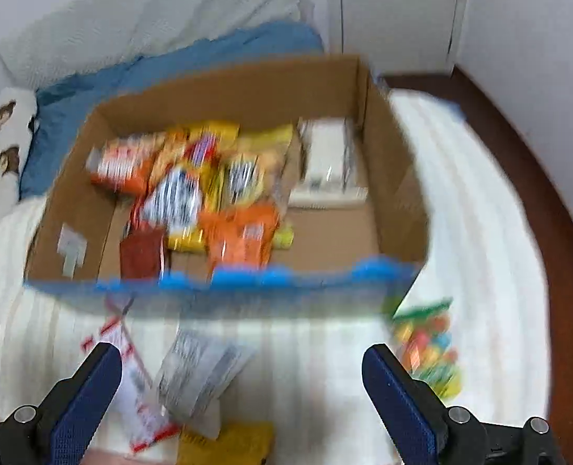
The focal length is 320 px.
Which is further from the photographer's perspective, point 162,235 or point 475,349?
point 162,235

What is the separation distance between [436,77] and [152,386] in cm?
224.8

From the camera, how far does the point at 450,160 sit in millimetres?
352

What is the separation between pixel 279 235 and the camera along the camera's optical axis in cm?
31.7

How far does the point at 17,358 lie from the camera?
27.1cm

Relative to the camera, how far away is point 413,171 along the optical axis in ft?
0.75

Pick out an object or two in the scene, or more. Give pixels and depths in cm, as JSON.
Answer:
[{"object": "yellow packet", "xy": [224, 453], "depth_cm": 23.1}]

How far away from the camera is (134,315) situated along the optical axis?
0.29 m

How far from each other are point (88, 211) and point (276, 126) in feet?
0.83

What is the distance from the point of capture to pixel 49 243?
263 mm

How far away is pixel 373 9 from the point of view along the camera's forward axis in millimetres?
1415

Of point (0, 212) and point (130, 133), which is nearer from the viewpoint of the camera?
point (130, 133)

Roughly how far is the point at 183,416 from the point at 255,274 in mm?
162

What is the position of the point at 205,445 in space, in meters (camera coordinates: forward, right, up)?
(0.235, -0.066, -0.188)

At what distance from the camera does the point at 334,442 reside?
0.23 meters

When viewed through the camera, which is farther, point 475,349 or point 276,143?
point 276,143

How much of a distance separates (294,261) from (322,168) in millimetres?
100

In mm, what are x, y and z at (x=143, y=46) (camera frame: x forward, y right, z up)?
(1275, -653, 926)
